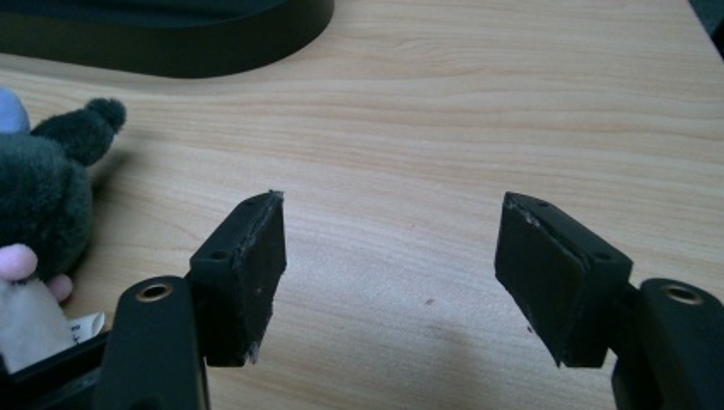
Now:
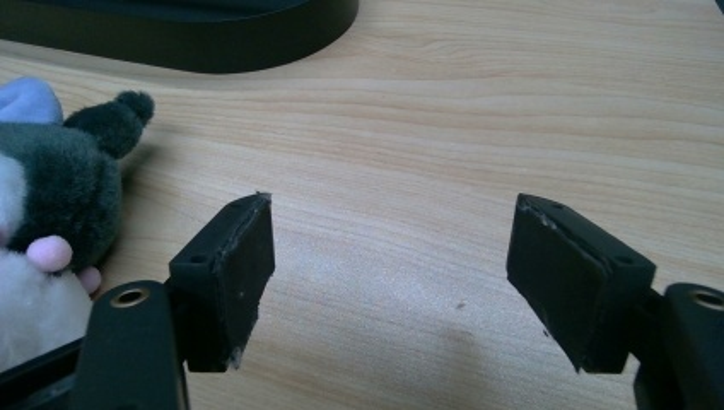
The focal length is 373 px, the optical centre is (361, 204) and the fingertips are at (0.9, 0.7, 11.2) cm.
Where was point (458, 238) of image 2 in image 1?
[428, 234]
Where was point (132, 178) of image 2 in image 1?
[105, 185]
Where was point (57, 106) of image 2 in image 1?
[23, 115]
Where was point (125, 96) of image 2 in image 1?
[95, 103]
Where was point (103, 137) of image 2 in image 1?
[71, 145]
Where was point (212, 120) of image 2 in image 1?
[187, 125]
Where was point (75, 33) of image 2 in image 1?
[48, 41]
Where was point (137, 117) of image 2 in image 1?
[107, 123]
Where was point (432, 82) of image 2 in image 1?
[406, 81]
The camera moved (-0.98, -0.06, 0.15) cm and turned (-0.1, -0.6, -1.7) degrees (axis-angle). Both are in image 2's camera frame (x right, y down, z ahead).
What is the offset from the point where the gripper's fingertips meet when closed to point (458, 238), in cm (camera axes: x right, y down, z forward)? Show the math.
Match in image 1: (428, 234)
Lens distortion: small
Without the rotation = (428, 234) rotated by (0.1, 0.6, 1.7) degrees = (431, 235)
Parallax in x = 431 - 458 = -27 px
Pixels from centre = 431 - 361 = 70 px
Depth = (focal length * move right - pixels from centre * move ahead) / parallax = (373 * (-0.98) - 70 * 0.15) / (-27) = (-365.54 - 10.5) / (-27) = -376.04 / (-27) = 13.9 cm
Right of the camera = (x - centre x) * depth / focal length = (458 - 361) * 13.9 / 373 = 3.6 cm
Down from the camera = (y - centre y) * depth / focal length = (238 - 204) * 13.9 / 373 = 1.3 cm
Offset = (right, down, depth) - fingertips = (3.6, 1.3, 13.9) - (0.9, 0.7, 11.2) = (2.7, 0.6, 2.7) cm
Between the fingers? no
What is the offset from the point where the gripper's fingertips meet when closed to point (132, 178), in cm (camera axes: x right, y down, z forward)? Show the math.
Match in image 1: (105, 185)
Lens distortion: small
Without the rotation = (105, 185) rotated by (0.1, 0.6, 1.7) degrees = (111, 177)
Parallax in x = 111 - 132 = -21 px
Pixels from centre = 111 - 361 = -250 px
Depth = (focal length * move right - pixels from centre * move ahead) / parallax = (373 * (-0.98) - (-250) * 0.15) / (-21) = (-365.54 - (-37.5)) / (-21) = -328.04 / (-21) = 15.6 cm
Right of the camera = (x - centre x) * depth / focal length = (132 - 361) * 15.6 / 373 = -9.6 cm
Down from the camera = (y - centre y) * depth / focal length = (178 - 204) * 15.6 / 373 = -1.1 cm
Offset = (right, down, depth) - fingertips = (-9.6, -1.1, 15.6) - (0.9, 0.7, 11.2) = (-10.5, -1.8, 4.4) cm
Between the fingers? no
